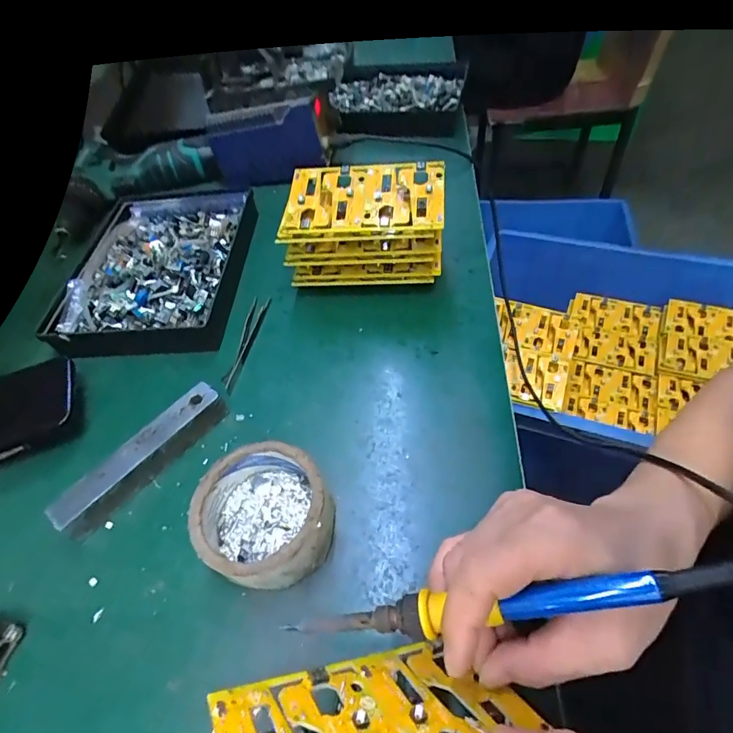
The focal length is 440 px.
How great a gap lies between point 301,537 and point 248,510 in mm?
66

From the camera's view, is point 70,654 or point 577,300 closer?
point 70,654

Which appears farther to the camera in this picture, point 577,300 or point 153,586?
point 577,300

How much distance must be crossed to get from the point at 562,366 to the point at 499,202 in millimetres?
1008

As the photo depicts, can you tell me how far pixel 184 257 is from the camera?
0.461m

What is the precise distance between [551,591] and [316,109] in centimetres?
59.1

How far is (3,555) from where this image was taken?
1.043ft

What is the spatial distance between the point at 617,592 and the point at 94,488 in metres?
0.327

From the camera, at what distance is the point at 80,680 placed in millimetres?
264

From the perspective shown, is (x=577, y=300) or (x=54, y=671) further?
(x=577, y=300)

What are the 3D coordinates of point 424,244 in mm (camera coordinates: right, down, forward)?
(52, -109, 394)

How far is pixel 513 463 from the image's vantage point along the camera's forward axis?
31.9 cm

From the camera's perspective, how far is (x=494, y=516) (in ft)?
0.764

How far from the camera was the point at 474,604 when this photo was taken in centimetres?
19.3

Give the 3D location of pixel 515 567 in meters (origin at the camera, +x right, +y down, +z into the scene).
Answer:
(0.067, 0.091, 0.199)

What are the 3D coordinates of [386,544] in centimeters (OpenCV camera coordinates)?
(1.3, 12.0, 29.7)

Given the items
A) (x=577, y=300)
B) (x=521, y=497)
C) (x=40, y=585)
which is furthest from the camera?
(x=577, y=300)

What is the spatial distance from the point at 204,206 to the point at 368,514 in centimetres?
42.0

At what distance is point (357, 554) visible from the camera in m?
0.295

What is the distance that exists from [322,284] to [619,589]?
34.1cm

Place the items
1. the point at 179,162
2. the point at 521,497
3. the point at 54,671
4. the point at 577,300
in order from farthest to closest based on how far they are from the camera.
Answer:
the point at 577,300, the point at 179,162, the point at 54,671, the point at 521,497

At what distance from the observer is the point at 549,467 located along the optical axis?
0.786 meters

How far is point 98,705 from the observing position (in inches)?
10.07
